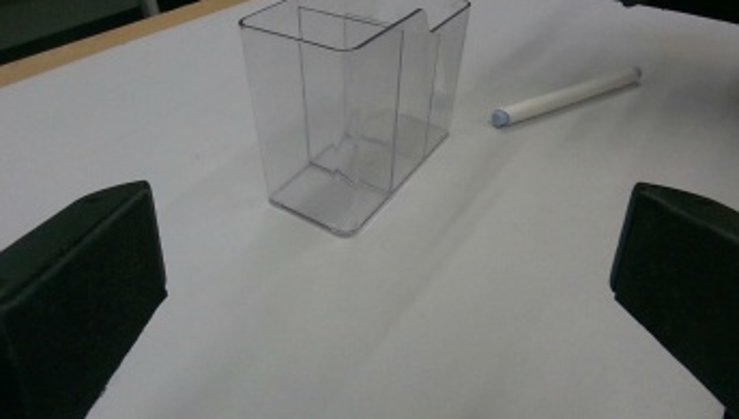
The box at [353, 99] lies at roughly twenty centimetres from the camera.
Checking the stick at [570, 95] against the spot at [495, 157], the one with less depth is the spot at [495, 157].
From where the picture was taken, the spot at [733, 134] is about thirty-three centimetres away.
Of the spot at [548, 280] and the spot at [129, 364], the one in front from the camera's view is the spot at [129, 364].
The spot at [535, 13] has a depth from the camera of fifty-one centimetres.
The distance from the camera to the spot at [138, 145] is thirty-two centimetres.
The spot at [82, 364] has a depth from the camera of six centimetres.
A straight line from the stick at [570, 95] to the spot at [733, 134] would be eleven centimetres long.
